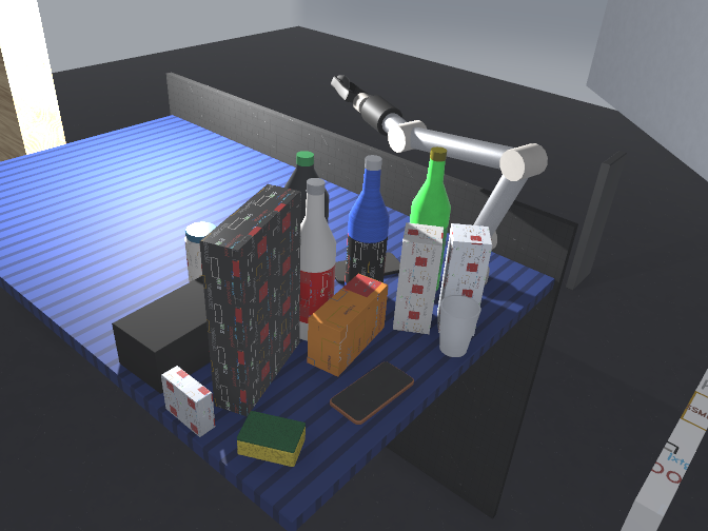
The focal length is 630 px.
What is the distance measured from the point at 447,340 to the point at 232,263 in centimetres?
45.1

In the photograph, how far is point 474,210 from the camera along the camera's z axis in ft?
4.721

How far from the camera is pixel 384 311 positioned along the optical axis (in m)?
1.166

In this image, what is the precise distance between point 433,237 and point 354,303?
18.1 centimetres

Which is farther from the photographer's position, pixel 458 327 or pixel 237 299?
pixel 458 327

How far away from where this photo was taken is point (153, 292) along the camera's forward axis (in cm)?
124.9

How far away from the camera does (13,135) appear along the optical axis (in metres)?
1.919

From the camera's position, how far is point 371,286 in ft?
3.722

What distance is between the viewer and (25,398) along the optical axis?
6.917 feet

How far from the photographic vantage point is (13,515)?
1744 mm

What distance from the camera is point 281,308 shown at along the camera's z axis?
101.8 cm

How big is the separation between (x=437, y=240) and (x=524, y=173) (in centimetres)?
19.5

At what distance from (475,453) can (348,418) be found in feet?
2.898

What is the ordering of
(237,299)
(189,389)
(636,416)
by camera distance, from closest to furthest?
1. (237,299)
2. (189,389)
3. (636,416)

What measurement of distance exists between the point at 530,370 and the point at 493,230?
44.4cm

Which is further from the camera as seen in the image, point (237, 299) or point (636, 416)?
point (636, 416)

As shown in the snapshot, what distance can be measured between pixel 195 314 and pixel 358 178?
0.714m

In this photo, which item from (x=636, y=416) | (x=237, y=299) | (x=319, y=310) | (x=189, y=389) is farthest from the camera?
(x=636, y=416)

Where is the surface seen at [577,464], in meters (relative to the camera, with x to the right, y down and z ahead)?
(0.711, 0.631, 2.003)

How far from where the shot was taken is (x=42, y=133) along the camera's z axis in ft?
6.308

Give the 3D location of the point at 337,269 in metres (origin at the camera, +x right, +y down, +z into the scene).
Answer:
(-0.035, 0.008, 1.341)

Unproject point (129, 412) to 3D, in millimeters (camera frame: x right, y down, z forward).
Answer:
(-741, 484, 2082)
